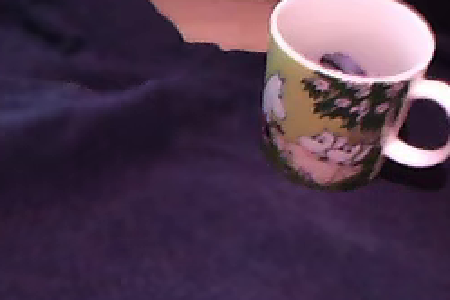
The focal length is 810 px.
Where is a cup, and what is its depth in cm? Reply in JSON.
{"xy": [342, 87], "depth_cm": 38.3}
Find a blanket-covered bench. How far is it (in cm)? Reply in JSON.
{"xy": [20, 273], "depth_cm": 34.9}
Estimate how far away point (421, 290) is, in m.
0.375
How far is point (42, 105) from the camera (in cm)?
39.5
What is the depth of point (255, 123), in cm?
46.4
